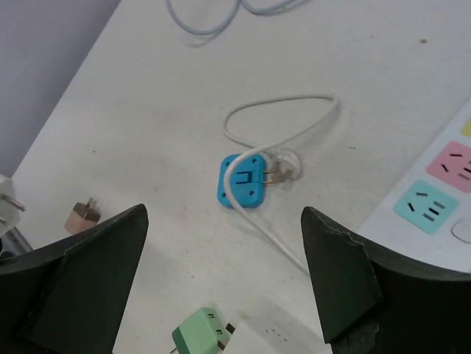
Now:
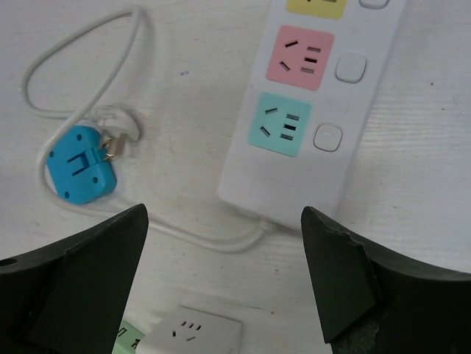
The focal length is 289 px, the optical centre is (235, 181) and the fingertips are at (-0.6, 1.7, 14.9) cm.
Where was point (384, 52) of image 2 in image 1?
out of view
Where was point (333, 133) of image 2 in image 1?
out of view
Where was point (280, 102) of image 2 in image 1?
[432, 191]
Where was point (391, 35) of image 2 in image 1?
out of view
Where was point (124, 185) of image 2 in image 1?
[267, 207]
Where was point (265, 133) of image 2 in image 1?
[410, 208]
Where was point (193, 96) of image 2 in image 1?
[352, 165]
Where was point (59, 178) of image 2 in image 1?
[224, 182]
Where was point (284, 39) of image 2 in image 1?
[450, 150]
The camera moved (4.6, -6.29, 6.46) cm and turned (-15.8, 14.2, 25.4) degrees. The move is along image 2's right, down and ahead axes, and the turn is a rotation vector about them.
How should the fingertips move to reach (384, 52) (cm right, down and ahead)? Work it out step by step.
In image 1: out of view, so can't triangulate
Depth ≈ 16.1 cm
Right of the camera = (x - centre x) × depth / focal length = (384 - 235) × 16.1 / 289 = 8.3 cm
Down from the camera = (y - centre y) × depth / focal length = (52 - 181) × 16.1 / 289 = -7.2 cm
From the fingertips = (right, down, depth) - fingertips = (8.3, -7.2, 16.1) - (-0.6, 1.7, 14.9) = (8.9, -8.9, 1.2) cm
Would closing now pinch that exact spot? no
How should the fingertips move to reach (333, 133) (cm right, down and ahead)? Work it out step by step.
In image 1: out of view, so can't triangulate
Depth ≈ 17.2 cm
Right of the camera = (x - centre x) × depth / focal length = (333 - 235) × 17.2 / 289 = 5.8 cm
Down from the camera = (y - centre y) × depth / focal length = (133 - 181) × 17.2 / 289 = -2.9 cm
From the fingertips = (right, down, depth) - fingertips = (5.8, -2.9, 17.2) - (-0.6, 1.7, 14.9) = (6.4, -4.6, 2.3) cm
Would closing now pinch that exact spot? no
